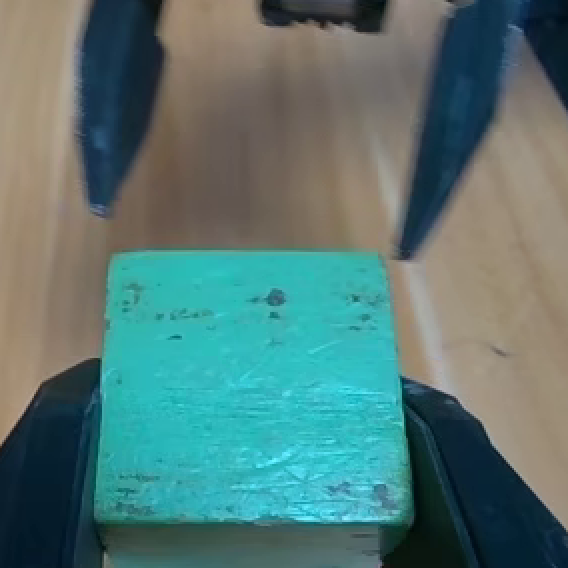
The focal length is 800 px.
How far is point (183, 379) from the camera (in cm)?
11.3
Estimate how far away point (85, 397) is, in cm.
11.1
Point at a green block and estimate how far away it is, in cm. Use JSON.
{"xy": [255, 451], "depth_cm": 10.7}
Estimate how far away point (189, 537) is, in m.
0.107
